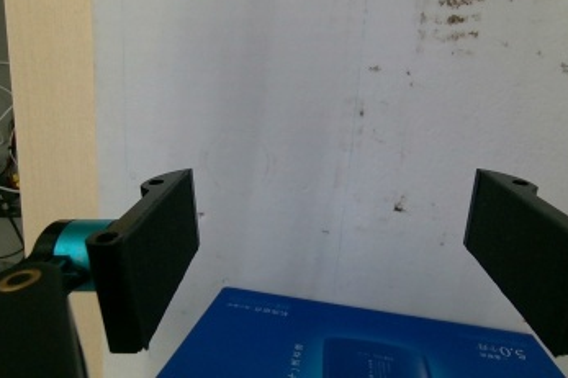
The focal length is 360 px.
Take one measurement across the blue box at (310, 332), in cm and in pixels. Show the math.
Actual size ≈ 24.7 cm
Opposite edges: (190, 332), (521, 332)
Apparent size = 521 - 190 = 331 px
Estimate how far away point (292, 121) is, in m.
0.26
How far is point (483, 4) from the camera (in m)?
0.23
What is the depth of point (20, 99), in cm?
31.1
